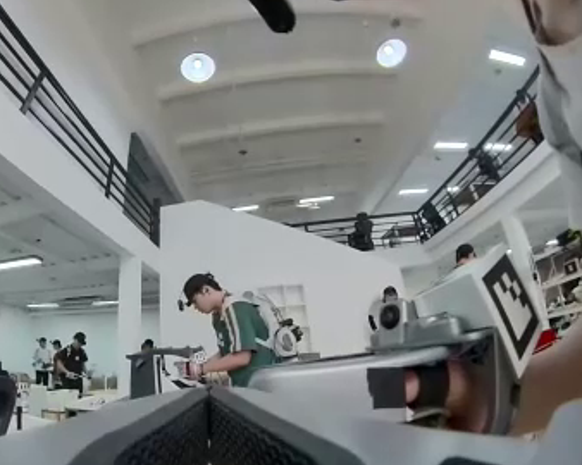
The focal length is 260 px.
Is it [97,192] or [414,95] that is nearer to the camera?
[97,192]

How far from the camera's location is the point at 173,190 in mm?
5397

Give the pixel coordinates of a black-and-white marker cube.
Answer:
[515, 297]

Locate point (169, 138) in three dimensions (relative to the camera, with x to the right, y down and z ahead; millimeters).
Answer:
(-2479, -2105, 5072)

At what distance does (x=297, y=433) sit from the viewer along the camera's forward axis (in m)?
0.07

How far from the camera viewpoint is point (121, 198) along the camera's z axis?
3.20 meters

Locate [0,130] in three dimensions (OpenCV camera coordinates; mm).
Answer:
(-1878, -824, 1028)

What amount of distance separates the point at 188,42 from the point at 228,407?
16.642ft

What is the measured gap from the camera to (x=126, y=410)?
0.07m

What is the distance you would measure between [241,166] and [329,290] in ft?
12.88

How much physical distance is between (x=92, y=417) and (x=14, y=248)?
14.648ft

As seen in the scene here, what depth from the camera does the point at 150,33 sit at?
3.30m

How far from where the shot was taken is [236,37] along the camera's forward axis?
12.648 ft

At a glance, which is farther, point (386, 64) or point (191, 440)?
point (386, 64)

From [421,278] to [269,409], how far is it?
20.762 ft

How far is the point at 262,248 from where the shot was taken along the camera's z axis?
13.474ft

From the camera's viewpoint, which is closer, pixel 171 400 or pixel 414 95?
pixel 171 400

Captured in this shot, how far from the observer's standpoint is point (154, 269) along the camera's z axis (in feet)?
11.68
